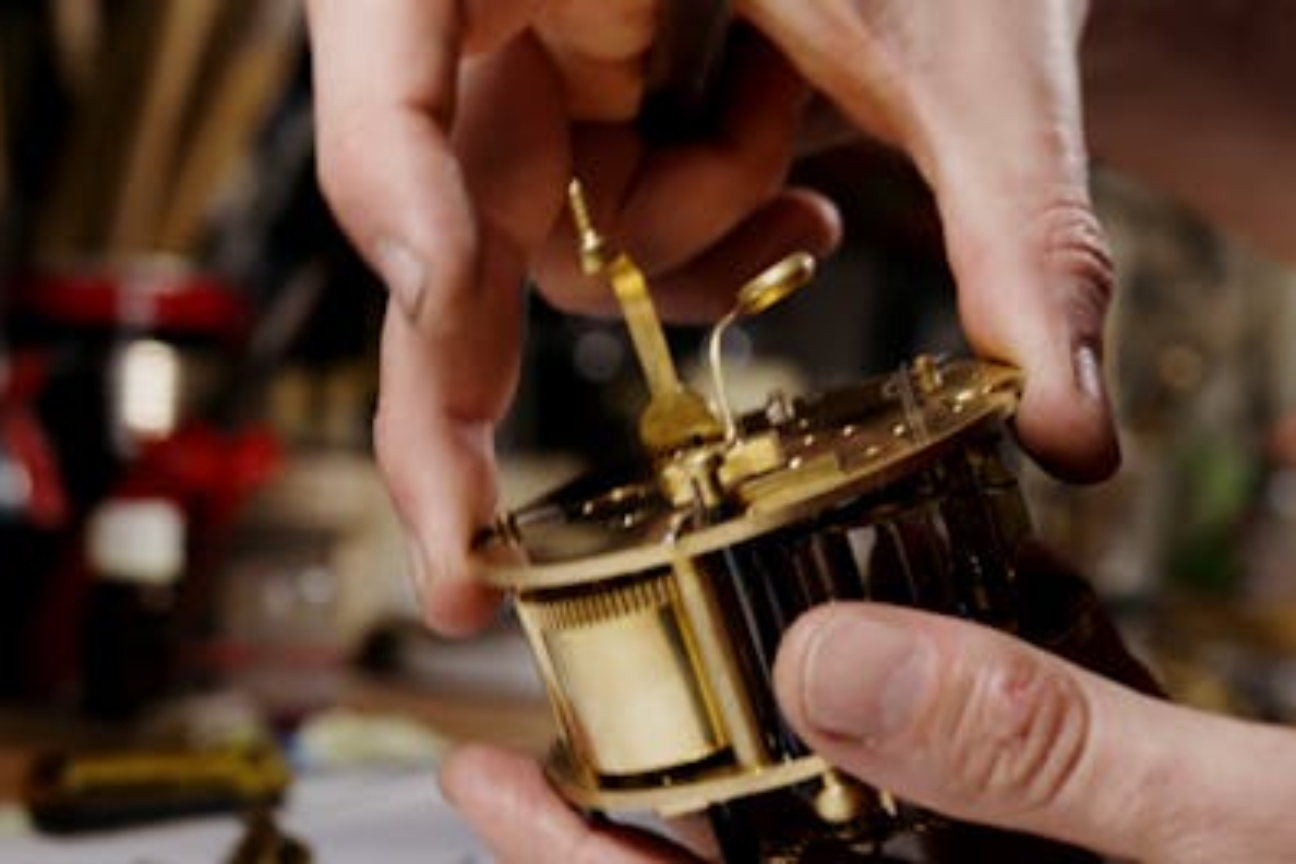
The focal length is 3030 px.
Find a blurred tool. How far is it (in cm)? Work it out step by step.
Position in the image: (152, 787)
Endpoints: (24, 796), (289, 774)
Size in pixels = √((289 − 24)² + (796 − 774)²) = 266 px
Real size ≈ 9.5 cm
Distance from the camera = focal length × real size ÷ size in pixels = 3030 × 9.5 ÷ 266 = 108.2 cm
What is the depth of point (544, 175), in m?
0.948
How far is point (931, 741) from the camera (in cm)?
70.9
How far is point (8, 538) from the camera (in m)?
1.538
